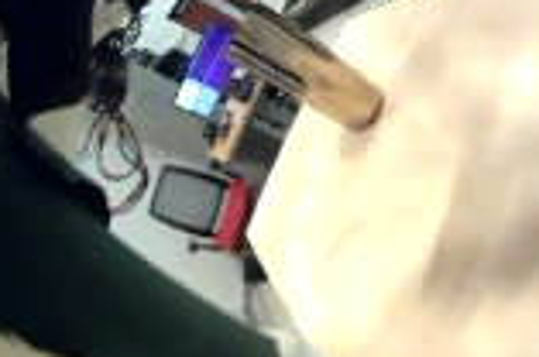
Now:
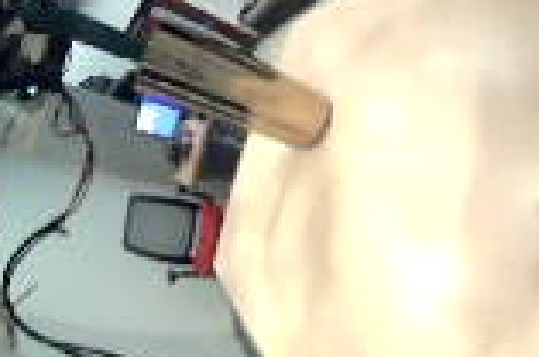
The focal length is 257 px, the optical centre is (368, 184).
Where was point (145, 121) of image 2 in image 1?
[184, 98]
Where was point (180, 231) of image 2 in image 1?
[206, 205]
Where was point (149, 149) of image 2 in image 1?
[186, 124]
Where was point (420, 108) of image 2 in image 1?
[465, 108]
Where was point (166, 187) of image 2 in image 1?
[199, 161]
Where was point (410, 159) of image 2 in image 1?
[454, 146]
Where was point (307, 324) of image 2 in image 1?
[347, 278]
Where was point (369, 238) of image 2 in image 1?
[414, 205]
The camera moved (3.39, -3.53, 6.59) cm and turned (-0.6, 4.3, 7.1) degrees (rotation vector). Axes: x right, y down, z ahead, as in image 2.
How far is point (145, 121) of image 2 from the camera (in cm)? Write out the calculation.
In image 1: (184, 98)
Lens distortion: too large to triangulate
Depth by eye ≈ 150.9 cm
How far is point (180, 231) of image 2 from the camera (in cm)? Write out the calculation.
In image 1: (206, 205)
Lens distortion: too large to triangulate
Depth by eye ≈ 150.9 cm
